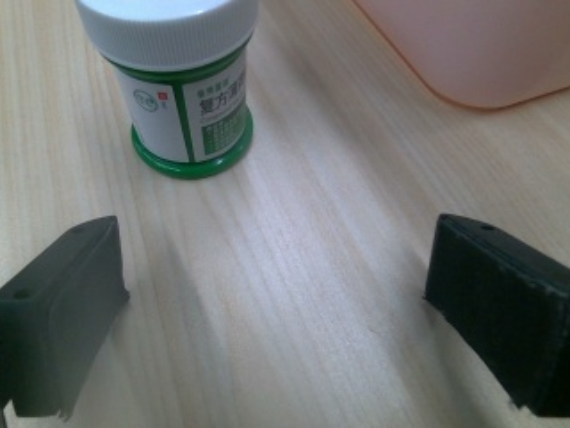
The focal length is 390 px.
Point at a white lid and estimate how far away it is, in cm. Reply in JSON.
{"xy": [155, 34], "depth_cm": 7.3}
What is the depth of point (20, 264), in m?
0.11
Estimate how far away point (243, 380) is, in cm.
9.2
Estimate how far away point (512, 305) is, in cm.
6.4
